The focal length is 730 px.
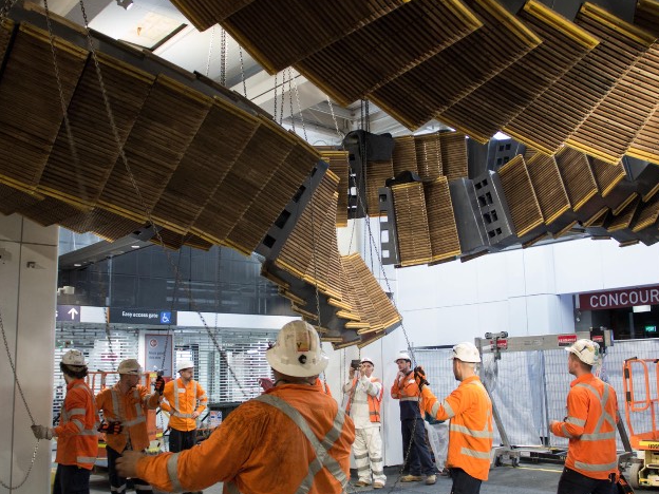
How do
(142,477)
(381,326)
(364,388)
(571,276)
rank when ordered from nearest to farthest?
(142,477)
(381,326)
(364,388)
(571,276)

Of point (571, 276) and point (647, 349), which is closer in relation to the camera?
point (647, 349)

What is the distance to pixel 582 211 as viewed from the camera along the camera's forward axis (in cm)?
724

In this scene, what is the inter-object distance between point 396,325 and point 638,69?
5477mm

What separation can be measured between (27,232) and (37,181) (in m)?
3.84

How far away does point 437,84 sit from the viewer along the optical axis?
4858mm

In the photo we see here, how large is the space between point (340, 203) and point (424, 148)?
110 centimetres

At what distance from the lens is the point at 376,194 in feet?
26.2

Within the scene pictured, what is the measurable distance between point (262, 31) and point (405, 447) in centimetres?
928

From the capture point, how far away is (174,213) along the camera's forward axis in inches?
228

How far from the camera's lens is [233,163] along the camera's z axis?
5771mm

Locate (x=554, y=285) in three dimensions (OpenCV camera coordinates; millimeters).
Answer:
(6034, 1031, 19553)

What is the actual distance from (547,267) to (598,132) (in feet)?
49.2

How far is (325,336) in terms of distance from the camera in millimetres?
8262

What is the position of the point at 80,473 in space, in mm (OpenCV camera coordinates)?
(-2338, 2130, 6902)

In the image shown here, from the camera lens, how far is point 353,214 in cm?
821

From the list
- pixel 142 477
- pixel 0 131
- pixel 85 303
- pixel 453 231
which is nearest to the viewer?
pixel 142 477

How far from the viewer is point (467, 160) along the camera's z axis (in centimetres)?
794

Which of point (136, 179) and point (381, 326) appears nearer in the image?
point (136, 179)

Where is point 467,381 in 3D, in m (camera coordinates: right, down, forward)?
(1.10, 1.08, 5.86)

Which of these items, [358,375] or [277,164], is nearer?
[277,164]

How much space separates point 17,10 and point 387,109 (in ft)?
7.99

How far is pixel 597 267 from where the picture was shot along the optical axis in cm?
1891
